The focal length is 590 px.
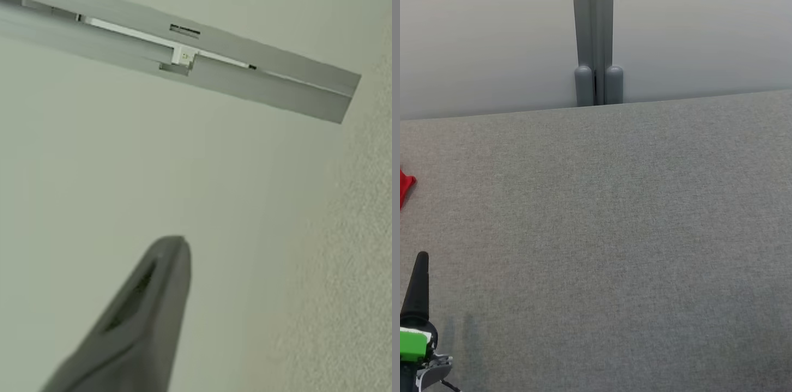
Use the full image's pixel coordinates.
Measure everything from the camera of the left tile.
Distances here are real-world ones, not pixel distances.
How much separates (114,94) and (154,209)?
0.179 metres

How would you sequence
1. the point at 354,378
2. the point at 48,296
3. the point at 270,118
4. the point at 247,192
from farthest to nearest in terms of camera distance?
the point at 48,296, the point at 247,192, the point at 270,118, the point at 354,378

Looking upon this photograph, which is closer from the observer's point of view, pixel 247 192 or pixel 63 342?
pixel 247 192

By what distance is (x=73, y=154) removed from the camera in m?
0.817

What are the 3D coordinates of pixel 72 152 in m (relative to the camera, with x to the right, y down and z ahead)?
(-0.159, -0.055, 0.815)

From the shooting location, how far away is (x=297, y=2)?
68.7 cm

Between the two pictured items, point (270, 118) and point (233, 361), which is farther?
point (233, 361)

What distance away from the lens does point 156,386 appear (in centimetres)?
8.9

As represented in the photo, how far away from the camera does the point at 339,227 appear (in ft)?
1.229

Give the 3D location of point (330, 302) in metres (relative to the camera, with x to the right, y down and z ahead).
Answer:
(0.084, 0.067, 0.359)

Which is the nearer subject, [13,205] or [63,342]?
[13,205]

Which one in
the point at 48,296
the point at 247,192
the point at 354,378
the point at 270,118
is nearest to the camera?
the point at 354,378

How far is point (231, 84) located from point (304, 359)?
17.58 inches

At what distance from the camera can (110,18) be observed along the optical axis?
28.08 inches

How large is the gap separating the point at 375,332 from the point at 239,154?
1.754 feet

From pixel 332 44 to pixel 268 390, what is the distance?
44.1cm

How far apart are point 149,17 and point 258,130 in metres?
0.198

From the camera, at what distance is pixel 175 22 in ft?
2.319

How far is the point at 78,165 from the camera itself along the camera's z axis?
2.715 ft

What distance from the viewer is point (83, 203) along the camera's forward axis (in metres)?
0.858

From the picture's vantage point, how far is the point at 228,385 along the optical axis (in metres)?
1.062

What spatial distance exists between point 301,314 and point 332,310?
0.193 feet

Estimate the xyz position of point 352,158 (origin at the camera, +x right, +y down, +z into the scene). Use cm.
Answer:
(10.5, -2.4, 38.7)
